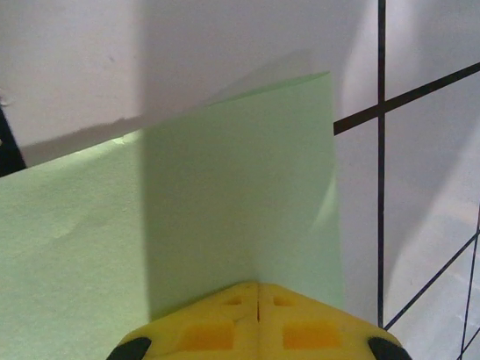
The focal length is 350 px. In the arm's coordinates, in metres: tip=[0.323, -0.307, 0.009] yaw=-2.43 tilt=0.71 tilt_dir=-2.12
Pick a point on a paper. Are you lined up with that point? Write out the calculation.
Paper: at (90, 241)
Going straight down, the gripper lands at: (252, 299)
Offset right in the image ~ -0.038 m
Offset up in the image ~ 0.029 m
Image right, in the arm's axes = (cos(yaw), sin(yaw)) = (cos(-2.43), sin(-2.43)) = (-0.757, -0.653)
Image up, in the arm's axes = (-sin(yaw), cos(yaw)) = (0.653, -0.757)
Move = offset right * image right + offset up * image up = -0.038 * (-0.757, -0.653) + 0.029 * (0.653, -0.757) = (0.048, 0.003) m
New position = tip + move = (0.323, -0.307) + (0.048, 0.003) = (0.371, -0.304) m
Length of the move = sqrt(0.048**2 + 0.003**2) = 0.048 m
Lined up (within 0.02 m)? 0.048 >= 0.02, so no
